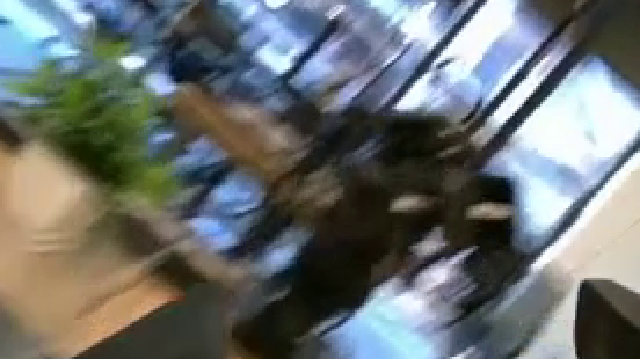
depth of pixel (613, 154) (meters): 3.66
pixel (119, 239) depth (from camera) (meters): 0.65
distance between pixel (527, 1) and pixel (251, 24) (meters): 1.42
